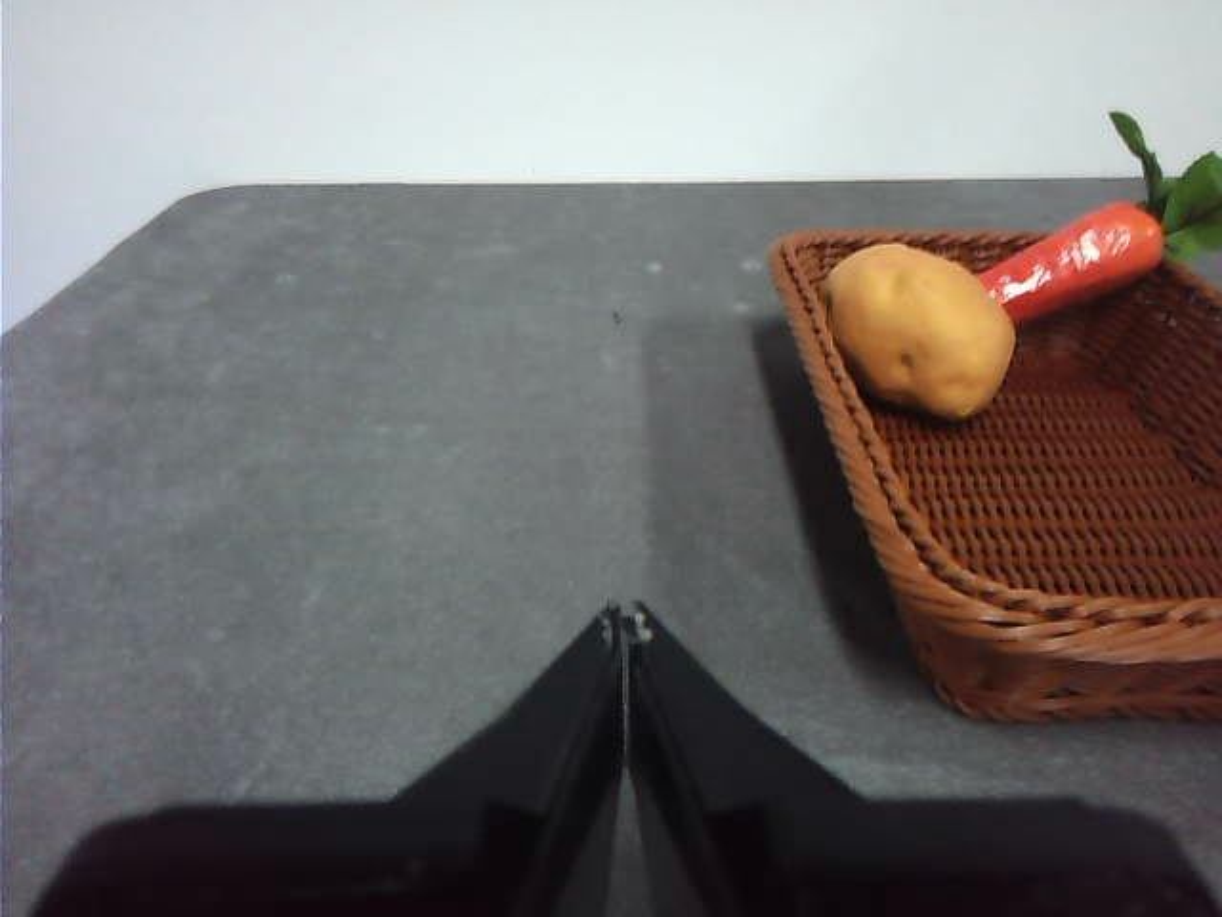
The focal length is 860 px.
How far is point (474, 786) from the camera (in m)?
0.08
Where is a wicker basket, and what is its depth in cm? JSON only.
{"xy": [1045, 530], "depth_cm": 32.3}
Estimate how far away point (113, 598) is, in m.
0.30
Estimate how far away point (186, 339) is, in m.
0.47
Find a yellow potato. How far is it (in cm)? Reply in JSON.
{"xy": [923, 335], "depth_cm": 35.6}
